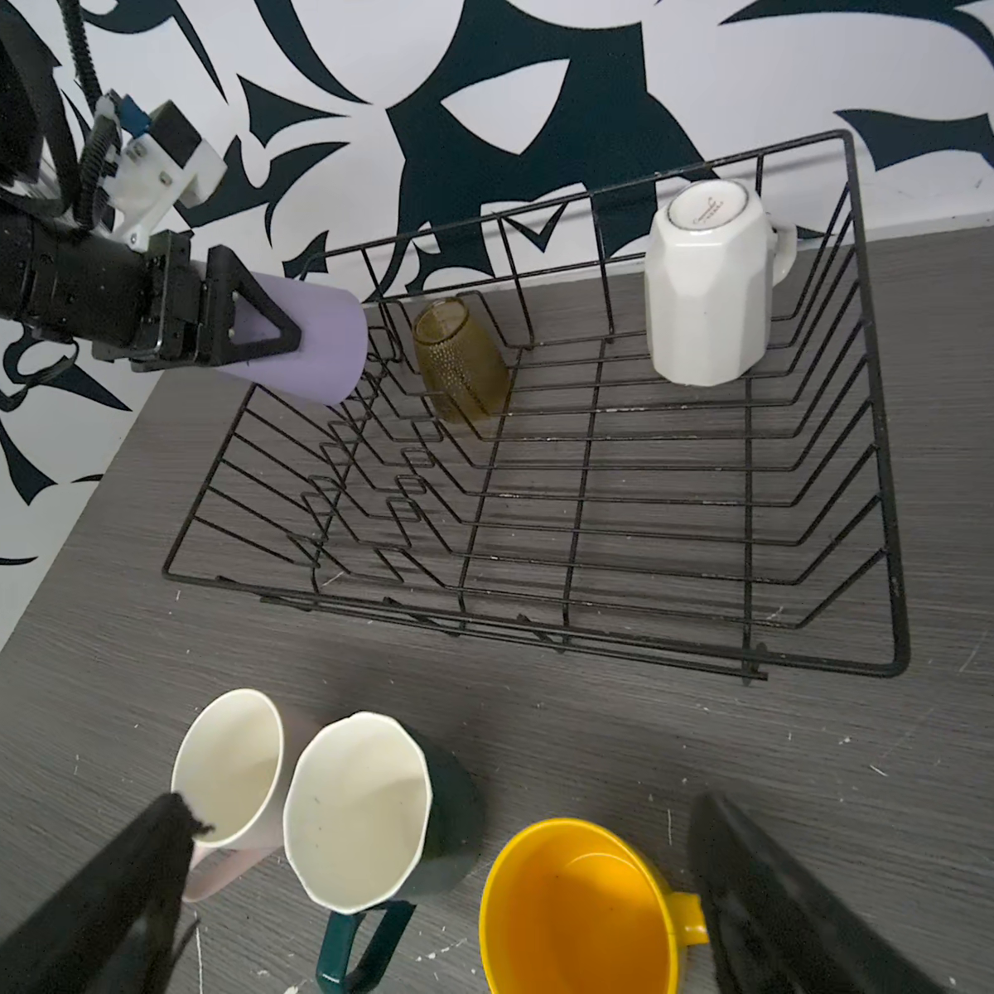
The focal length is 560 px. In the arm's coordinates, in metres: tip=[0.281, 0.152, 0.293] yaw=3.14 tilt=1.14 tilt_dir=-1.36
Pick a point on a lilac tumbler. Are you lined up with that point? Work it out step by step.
Lilac tumbler: pixel (333, 345)
Going straight down, the gripper lands at: (651, 894)
Error right in the picture: about -0.141 m
Error up in the picture: about 0.324 m
Picture right, in the arm's axes = (cos(yaw), sin(yaw)) = (cos(3.14), sin(3.14)) = (-1.000, 0.002)
Picture up, in the arm's axes = (-sin(yaw), cos(yaw)) = (-0.002, -1.000)
Move = error right * picture right + error up * picture up = -0.141 * (-1.000, 0.002) + 0.324 * (-0.002, -1.000) = (0.140, -0.324) m
Target = tip + move = (0.281, 0.152) + (0.140, -0.324) = (0.421, -0.172) m
Distance to move = sqrt(0.140^2 + (-0.324)^2) = 0.353 m
Lined up (within 0.02 m)? 0.353 >= 0.02, so no
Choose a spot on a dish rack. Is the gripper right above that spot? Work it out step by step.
Dish rack: pixel (586, 465)
Going straight down, the gripper lands at: (651, 894)
Error right in the picture: about 0.011 m (measured in the arm's xy plane; from this camera angle, the point appears left of the landing spot)
Error up in the picture: about 0.268 m
Picture right, in the arm's axes = (cos(yaw), sin(yaw)) = (cos(3.14), sin(3.14)) = (-1.000, 0.002)
Picture up, in the arm's axes = (-sin(yaw), cos(yaw)) = (-0.002, -1.000)
Move = error right * picture right + error up * picture up = 0.011 * (-1.000, 0.002) + 0.268 * (-0.002, -1.000) = (-0.012, -0.268) m
Target = tip + move = (0.281, 0.152) + (-0.012, -0.268) = (0.269, -0.116) m
Distance to move = sqrt((-0.012)^2 + (-0.268)^2) = 0.268 m
Lined up (within 0.02 m)? 0.268 >= 0.02, so no
